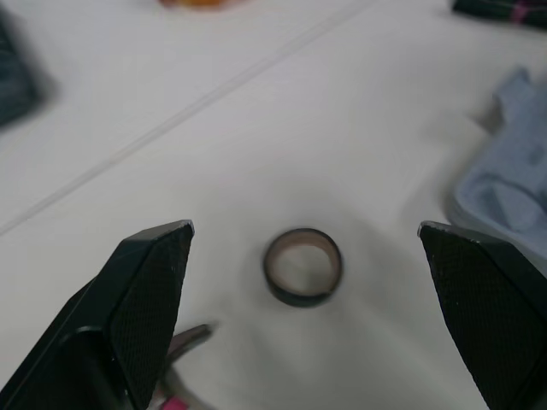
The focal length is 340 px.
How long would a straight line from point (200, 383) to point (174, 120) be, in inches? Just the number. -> 7.4
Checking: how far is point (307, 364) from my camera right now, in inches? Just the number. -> 5.7
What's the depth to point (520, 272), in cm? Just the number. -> 6.7
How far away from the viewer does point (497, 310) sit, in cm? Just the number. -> 6.8
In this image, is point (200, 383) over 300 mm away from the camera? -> no
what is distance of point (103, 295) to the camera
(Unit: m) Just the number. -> 0.061
